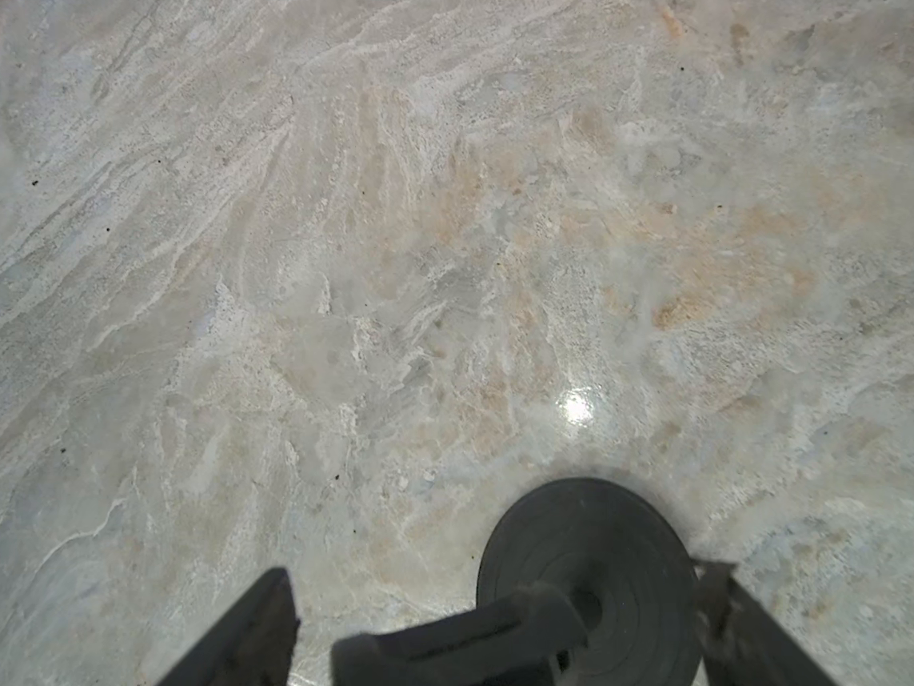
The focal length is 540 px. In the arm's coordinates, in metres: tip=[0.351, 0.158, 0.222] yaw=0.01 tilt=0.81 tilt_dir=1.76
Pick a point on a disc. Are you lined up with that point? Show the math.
Disc: at (581, 537)
Going straight down, the gripper lands at: (524, 576)
Offset right in the image ≈ 0.004 m
Offset up in the image ≈ -0.006 m (measured parallel to the ground, though from here the point appears above the landing spot)
Image right, in the arm's axes = (cos(yaw), sin(yaw)) = (cos(0.01), sin(0.01)) = (1.000, 0.010)
Image up, in the arm's axes = (-sin(yaw), cos(yaw)) = (-0.010, 1.000)
Move = offset right × image right + offset up × image up = 0.004 × (1.000, 0.010) + (-0.006) × (-0.010, 1.000) = (0.004, -0.006) m
New position = tip + move = (0.351, 0.158) + (0.004, -0.006) = (0.355, 0.152) m
Distance to move = √(0.004² + (-0.006)²) = 0.007 m
Lined up (within 0.02 m)? 0.007 < 0.02, so yes
